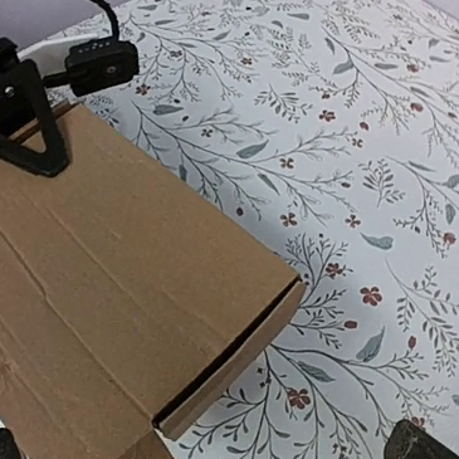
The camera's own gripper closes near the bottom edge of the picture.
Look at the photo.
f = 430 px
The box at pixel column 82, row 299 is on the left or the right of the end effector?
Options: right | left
left
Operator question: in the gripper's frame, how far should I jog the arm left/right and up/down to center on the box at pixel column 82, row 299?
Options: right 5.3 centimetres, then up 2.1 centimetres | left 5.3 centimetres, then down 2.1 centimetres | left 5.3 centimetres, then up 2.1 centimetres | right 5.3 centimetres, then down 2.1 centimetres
left 5.3 centimetres, then down 2.1 centimetres
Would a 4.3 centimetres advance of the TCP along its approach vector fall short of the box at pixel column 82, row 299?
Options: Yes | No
Yes
